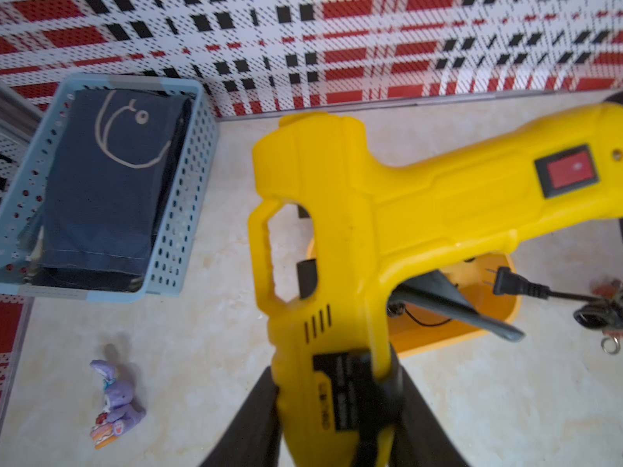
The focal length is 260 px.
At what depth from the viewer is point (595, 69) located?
430 millimetres

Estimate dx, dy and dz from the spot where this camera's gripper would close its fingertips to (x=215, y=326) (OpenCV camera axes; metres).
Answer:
(-0.136, 0.069, 0.275)

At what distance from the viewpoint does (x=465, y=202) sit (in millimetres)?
64

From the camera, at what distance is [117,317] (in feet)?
1.26

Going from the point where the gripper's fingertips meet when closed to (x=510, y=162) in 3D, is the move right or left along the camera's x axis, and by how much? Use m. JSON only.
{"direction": "right", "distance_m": 0.044}

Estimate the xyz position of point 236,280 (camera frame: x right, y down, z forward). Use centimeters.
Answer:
(-10.5, 6.3, 38.6)

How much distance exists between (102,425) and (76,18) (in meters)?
0.45

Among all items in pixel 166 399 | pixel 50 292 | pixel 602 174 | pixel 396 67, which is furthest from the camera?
pixel 396 67

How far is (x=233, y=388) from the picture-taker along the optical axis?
1.135 feet

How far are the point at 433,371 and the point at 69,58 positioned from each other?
0.63m

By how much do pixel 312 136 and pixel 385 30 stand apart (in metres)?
0.42

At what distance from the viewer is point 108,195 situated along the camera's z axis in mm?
354

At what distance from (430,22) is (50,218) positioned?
22.54 inches

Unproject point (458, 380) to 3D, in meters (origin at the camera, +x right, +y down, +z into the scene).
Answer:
(0.191, 0.177, 0.325)

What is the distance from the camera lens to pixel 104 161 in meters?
0.36

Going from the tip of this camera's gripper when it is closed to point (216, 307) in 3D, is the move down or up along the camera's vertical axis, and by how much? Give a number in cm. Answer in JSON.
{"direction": "down", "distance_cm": 4.7}

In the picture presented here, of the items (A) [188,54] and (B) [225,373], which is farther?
(A) [188,54]

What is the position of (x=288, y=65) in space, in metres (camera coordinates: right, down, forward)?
(-0.035, -0.252, 0.422)

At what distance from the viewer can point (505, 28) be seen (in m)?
0.38

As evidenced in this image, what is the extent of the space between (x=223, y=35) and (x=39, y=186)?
1.025ft

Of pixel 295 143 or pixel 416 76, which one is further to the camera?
pixel 416 76

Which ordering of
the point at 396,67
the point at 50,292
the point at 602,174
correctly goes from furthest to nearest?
1. the point at 396,67
2. the point at 50,292
3. the point at 602,174

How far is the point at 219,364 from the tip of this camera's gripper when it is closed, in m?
0.31

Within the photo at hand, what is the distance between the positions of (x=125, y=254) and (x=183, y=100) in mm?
201

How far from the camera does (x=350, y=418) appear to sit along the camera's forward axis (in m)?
0.06

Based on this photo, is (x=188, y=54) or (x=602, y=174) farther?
(x=188, y=54)

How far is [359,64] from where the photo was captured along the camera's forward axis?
0.43 meters
